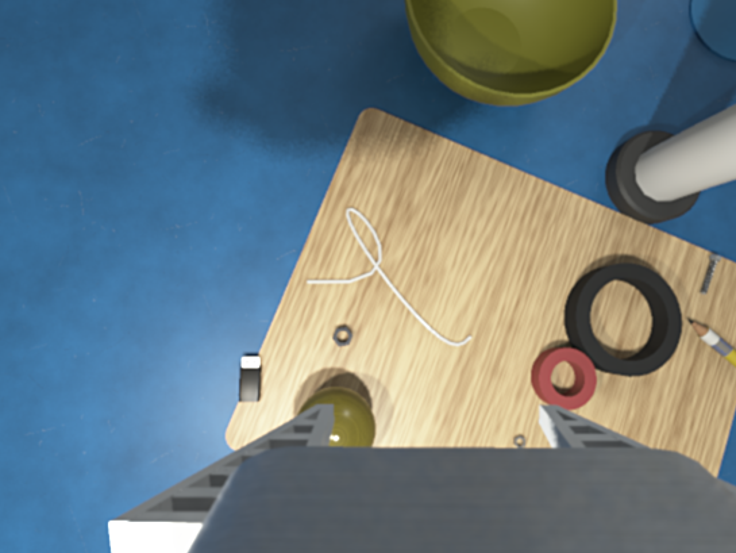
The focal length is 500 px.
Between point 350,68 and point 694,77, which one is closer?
point 350,68

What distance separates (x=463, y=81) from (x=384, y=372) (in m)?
0.258

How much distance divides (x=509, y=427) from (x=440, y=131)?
28.6 centimetres

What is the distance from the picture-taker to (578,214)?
0.481 m

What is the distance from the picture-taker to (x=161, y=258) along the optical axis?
0.447m

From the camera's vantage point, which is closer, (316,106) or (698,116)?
(316,106)

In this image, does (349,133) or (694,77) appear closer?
(349,133)

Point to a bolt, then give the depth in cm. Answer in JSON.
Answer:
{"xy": [709, 272], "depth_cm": 48.1}

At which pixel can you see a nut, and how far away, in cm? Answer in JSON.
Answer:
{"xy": [347, 341], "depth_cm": 44.3}

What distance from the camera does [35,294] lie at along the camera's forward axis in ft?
1.430

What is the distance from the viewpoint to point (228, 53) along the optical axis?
47.0 cm

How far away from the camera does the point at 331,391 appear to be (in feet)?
1.321

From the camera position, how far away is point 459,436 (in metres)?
0.452

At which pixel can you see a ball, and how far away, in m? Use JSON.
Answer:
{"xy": [347, 417], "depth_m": 0.384}

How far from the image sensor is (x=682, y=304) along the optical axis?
0.482m

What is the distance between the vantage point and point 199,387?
0.440m

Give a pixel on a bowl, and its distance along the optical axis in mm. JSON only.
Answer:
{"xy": [509, 16], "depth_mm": 493}

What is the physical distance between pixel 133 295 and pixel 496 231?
0.334m

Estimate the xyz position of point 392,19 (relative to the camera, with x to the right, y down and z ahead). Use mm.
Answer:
(24, -253, 487)

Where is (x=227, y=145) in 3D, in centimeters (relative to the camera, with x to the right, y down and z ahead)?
(-12.9, -12.1, 46.2)

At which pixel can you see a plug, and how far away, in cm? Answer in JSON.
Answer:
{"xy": [250, 380], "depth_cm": 43.2}

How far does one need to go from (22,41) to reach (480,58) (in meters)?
0.423
